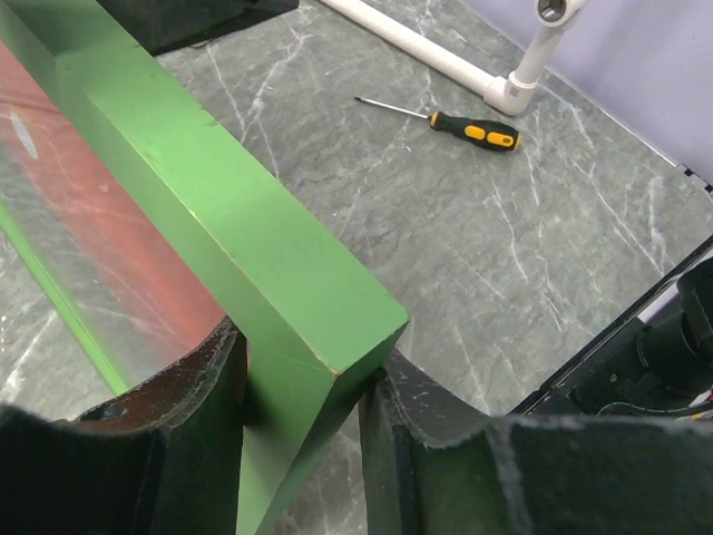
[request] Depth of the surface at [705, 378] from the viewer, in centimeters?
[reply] about 39.3 cm
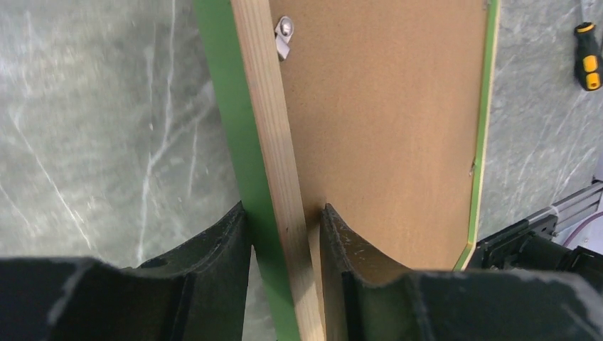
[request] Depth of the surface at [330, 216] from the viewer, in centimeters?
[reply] about 12.1 cm
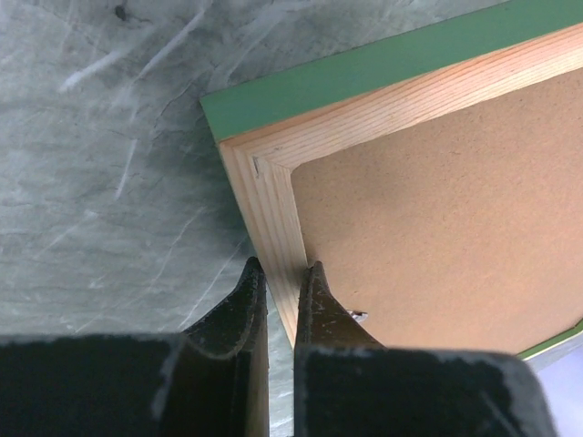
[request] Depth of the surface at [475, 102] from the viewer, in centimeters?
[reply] about 10.6 cm
